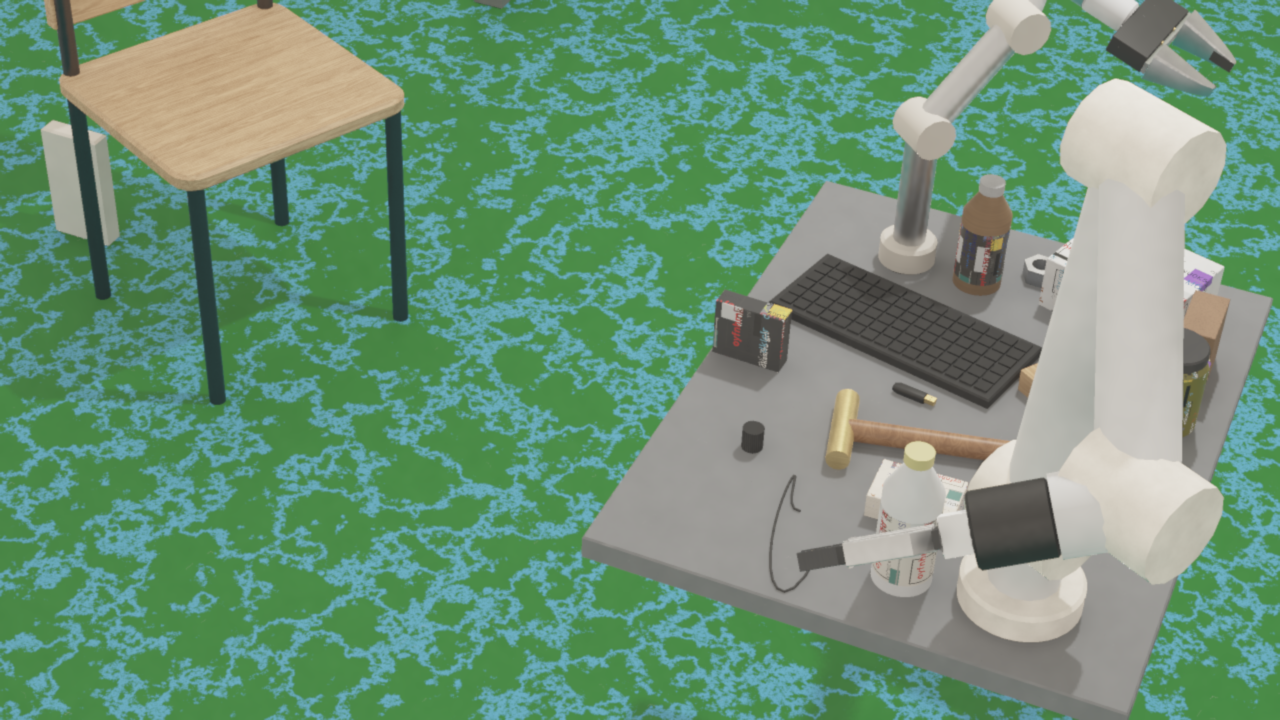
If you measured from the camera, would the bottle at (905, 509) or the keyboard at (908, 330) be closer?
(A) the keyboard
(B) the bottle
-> B
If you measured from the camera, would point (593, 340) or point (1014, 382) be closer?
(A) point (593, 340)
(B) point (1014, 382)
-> B
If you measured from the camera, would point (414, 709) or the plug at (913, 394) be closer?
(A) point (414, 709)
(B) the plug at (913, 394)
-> B
